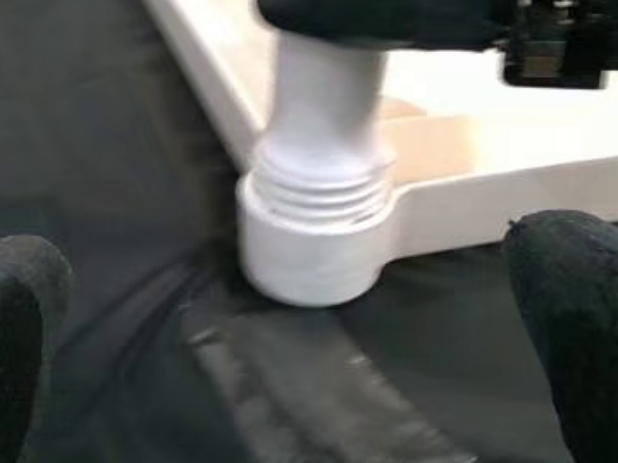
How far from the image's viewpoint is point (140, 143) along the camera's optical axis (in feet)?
1.198

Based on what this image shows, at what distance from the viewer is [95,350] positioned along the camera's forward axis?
250 millimetres

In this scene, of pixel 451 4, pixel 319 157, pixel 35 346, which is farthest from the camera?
pixel 319 157

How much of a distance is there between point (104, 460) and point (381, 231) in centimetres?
12.6

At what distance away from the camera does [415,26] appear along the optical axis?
184 mm

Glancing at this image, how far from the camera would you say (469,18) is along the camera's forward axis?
17.9cm

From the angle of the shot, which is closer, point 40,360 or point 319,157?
point 40,360

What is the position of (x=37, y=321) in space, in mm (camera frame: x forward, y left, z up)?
(85, 34, -11)

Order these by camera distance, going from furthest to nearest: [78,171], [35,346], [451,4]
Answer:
[78,171], [451,4], [35,346]

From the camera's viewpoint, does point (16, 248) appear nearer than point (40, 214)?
Yes

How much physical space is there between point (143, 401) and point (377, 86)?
135 millimetres

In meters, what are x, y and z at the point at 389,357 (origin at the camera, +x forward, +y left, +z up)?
(0.269, -0.029, -0.046)

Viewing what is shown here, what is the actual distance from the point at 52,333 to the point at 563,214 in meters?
0.071

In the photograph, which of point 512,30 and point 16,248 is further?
point 512,30

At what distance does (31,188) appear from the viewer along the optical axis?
319 mm

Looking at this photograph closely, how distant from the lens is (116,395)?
24.3 cm

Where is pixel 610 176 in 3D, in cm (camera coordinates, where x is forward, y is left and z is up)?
(30.0, -12.3, 2.3)

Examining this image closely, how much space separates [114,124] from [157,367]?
174 mm

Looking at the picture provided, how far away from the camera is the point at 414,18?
18.2cm

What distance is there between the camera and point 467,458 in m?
0.234

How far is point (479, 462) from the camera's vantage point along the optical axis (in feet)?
0.764

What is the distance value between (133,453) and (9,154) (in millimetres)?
188

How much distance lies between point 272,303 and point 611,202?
15.3cm
